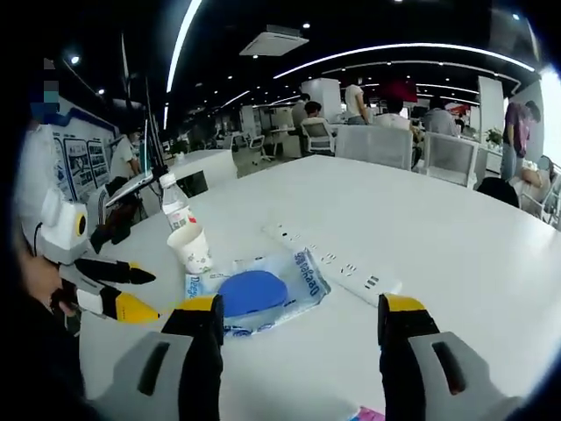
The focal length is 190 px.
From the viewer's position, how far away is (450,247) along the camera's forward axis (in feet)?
0.891

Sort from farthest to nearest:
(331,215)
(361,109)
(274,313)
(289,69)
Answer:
(289,69) > (361,109) > (331,215) > (274,313)

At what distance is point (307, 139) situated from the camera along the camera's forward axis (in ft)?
10.592

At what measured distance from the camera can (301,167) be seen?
0.831m

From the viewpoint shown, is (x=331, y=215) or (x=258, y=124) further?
(x=258, y=124)

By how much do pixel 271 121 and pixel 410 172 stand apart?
530.8 centimetres

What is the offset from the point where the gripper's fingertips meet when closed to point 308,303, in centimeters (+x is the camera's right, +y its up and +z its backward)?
(0.4, -5.9, -9.2)

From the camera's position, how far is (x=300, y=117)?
2.962 meters

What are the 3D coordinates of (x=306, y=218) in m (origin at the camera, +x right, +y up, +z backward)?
(0.024, -0.009, -0.436)

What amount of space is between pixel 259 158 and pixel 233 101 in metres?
2.284

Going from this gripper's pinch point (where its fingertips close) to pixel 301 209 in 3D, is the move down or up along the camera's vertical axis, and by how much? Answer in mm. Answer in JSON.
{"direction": "up", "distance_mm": 71}

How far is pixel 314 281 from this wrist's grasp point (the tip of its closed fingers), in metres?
0.118

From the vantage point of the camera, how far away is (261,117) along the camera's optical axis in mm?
5019

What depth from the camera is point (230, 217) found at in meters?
0.488

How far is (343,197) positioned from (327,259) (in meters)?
0.251

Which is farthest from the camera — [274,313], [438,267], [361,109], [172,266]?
[361,109]

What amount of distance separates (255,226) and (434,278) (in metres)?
0.387

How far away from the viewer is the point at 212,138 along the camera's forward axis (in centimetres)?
486.0

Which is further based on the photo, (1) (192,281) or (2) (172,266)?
(2) (172,266)

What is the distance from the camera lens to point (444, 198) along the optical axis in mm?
440

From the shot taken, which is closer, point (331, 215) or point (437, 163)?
point (331, 215)

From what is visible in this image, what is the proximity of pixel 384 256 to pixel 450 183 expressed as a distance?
0.552 meters

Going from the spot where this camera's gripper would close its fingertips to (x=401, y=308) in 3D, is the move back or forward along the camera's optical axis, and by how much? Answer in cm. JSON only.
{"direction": "back", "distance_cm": 5.0}

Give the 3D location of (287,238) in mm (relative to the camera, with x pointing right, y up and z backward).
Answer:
(-18, -47, -376)

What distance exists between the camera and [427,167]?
119.0cm

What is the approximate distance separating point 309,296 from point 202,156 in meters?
2.401

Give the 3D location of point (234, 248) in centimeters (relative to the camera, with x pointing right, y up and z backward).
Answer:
(-12.7, -6.9, -36.6)
